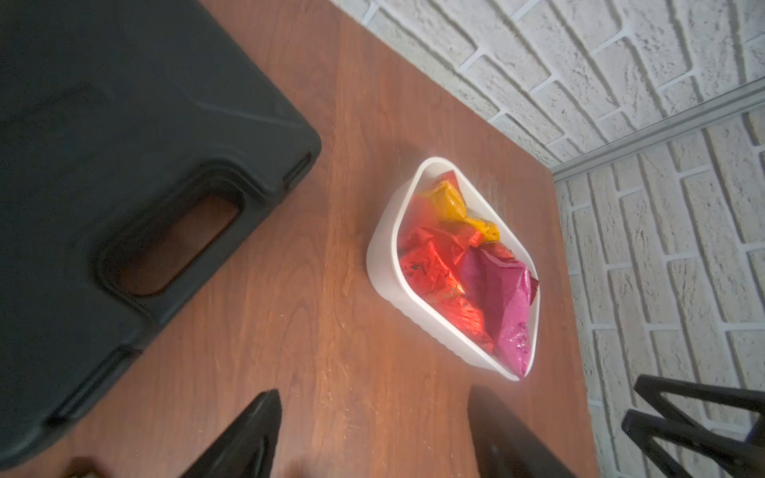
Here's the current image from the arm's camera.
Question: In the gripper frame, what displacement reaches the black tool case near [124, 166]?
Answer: The TCP reaches the black tool case near [124, 166] after a tool-frame translation of 13.4 cm to the left, 6.0 cm up and 8.3 cm forward.

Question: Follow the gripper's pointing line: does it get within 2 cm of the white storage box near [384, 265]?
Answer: no

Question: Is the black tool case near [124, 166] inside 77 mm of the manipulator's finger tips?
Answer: no

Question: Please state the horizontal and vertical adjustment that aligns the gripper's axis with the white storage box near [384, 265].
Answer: You'd move 0.7 cm to the right and 3.8 cm down.

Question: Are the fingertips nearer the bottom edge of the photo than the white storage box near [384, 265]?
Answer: Yes.

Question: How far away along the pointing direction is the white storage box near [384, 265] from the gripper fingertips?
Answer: I'd say 15.1 cm.

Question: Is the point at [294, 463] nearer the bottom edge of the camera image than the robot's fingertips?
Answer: Yes.

